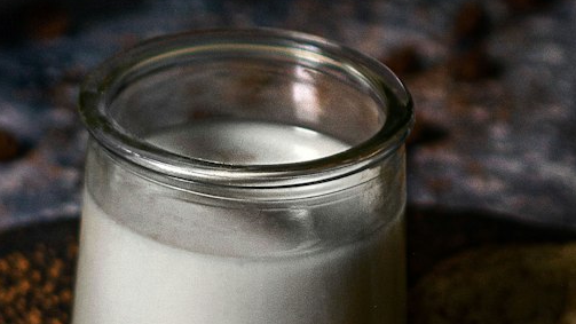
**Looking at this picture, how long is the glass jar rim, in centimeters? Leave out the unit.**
6.7

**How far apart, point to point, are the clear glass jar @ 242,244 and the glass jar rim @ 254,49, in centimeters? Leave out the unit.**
6.3

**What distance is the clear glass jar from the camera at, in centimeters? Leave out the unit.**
51.9

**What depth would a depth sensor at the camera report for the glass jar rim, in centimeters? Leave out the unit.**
56.4

